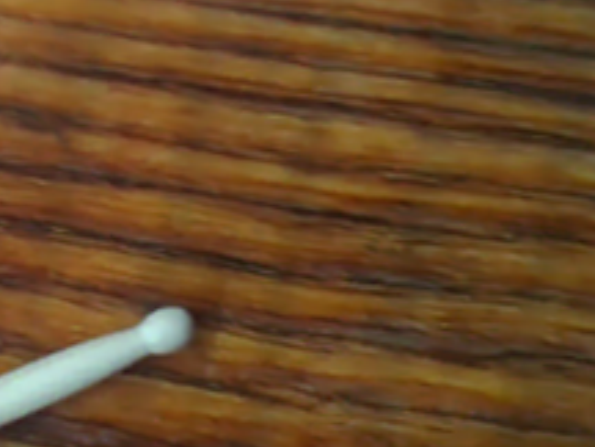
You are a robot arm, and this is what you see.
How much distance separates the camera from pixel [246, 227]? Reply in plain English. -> The depth of pixel [246, 227] is 16.3 inches.
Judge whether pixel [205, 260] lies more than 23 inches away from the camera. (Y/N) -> N
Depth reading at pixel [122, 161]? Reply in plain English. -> The camera sees pixel [122, 161] at a depth of 16.1 inches.
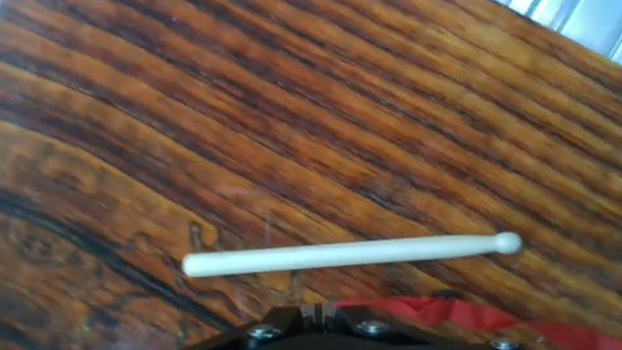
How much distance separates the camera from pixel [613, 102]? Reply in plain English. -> The depth of pixel [613, 102] is 15.4 inches.
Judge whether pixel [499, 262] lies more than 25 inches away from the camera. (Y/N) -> N
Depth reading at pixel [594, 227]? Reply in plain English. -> The camera sees pixel [594, 227] at a depth of 15.8 inches.
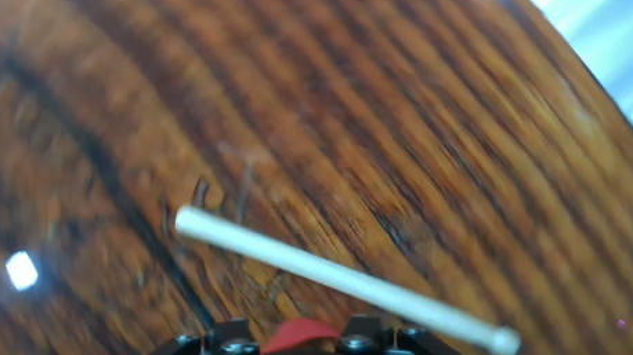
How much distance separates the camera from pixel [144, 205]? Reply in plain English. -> The depth of pixel [144, 205] is 15.4 inches.
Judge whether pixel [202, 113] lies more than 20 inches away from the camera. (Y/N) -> N
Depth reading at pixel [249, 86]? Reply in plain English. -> The camera sees pixel [249, 86] at a depth of 15.1 inches.
